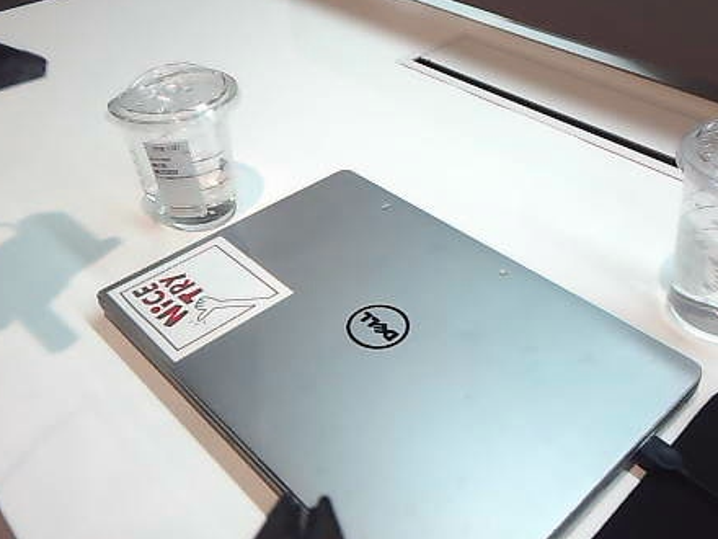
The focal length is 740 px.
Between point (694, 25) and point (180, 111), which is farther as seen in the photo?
point (694, 25)

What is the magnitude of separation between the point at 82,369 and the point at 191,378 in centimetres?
8.4

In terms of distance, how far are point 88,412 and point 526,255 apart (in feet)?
1.046

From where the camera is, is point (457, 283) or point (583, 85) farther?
point (583, 85)

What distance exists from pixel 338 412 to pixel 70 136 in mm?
457

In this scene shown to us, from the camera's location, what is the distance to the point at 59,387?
1.538 feet

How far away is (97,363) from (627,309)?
35.3 centimetres

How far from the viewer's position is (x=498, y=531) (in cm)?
36.3

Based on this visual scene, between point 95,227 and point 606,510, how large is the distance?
0.433 meters

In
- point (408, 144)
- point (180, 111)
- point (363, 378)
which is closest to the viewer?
point (363, 378)

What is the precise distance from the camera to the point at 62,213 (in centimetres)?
62.1

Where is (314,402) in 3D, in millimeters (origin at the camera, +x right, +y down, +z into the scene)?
(-26, 76, 428)

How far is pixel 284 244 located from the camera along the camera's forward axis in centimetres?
54.4

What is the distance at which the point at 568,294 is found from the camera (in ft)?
1.601

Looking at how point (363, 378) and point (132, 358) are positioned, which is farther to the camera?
point (132, 358)

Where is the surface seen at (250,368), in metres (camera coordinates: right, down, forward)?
(-0.065, 0.059, 0.450)

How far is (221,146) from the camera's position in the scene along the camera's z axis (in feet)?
1.845

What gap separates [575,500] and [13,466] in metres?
0.304

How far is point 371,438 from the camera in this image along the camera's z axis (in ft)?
1.335

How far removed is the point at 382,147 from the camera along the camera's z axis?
0.688 m

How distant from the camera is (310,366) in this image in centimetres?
44.9

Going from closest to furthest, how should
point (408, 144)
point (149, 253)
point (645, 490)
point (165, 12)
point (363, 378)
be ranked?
point (645, 490)
point (363, 378)
point (149, 253)
point (408, 144)
point (165, 12)

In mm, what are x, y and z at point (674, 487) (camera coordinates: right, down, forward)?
(165, 114, 390)
